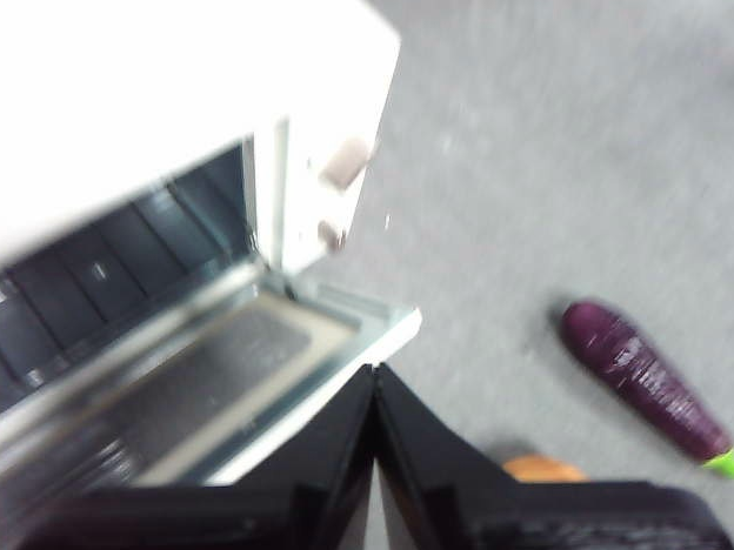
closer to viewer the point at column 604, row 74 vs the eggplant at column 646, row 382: the eggplant at column 646, row 382
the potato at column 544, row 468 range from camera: 34 cm
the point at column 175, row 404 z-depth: 36 cm
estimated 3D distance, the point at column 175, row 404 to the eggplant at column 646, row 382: 33 cm
